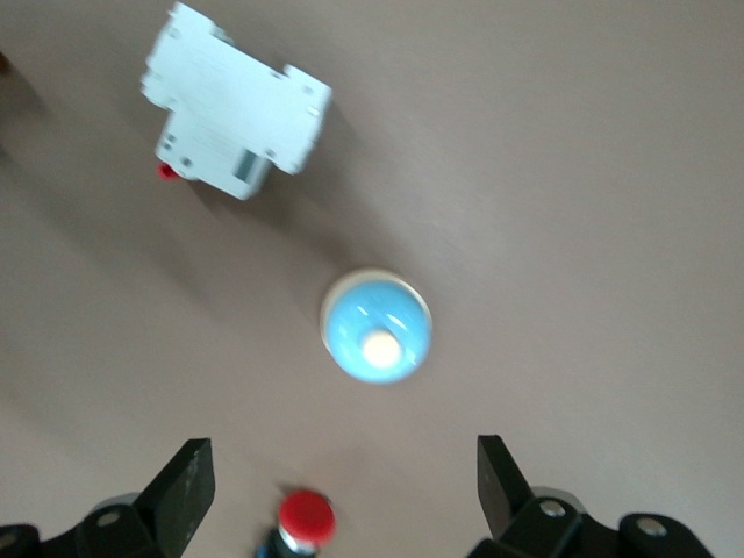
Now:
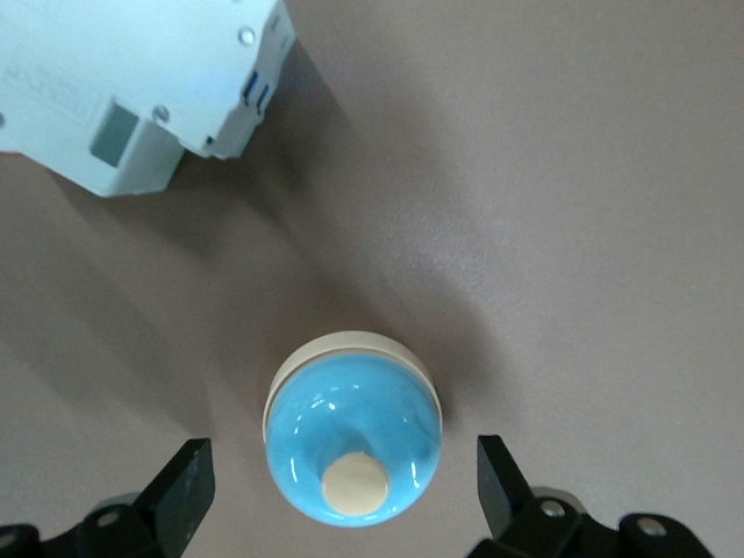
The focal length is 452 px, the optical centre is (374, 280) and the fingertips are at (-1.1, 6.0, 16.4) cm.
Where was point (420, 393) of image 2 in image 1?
[418, 306]
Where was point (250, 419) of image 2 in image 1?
[312, 328]
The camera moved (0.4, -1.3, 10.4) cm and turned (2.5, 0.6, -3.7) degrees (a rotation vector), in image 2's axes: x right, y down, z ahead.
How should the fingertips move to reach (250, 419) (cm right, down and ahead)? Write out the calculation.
Match in image 1: (312, 328)
Lens distortion: small
With the camera's turn undone = (312, 328) rotated by (-2.5, -0.6, 3.7) degrees = (303, 344)
Disparity in y = 344 - 419 = -75 px
Pixels from centre = 344 - 280 = 64 px
Depth = (focal length * move down - pixels from centre * move ahead) / disparity = (452 * (-1.3) - 64 * 10.4) / (-75) = (-587.6 - 665.6) / (-75) = -1253.2 / (-75) = 16.7 cm
Right of the camera = (x - centre x) * depth / focal length = (250 - 374) * 16.7 / 452 = -4.6 cm
Down from the camera = (y - centre y) * depth / focal length = (419 - 280) * 16.7 / 452 = 5.1 cm
From the fingertips = (right, down, depth) - fingertips = (-4.6, 5.1, 16.7) - (-1.1, 6.0, 16.4) = (-3.5, -0.9, 0.3) cm
If I closed now, would that point be between the fingertips? maybe
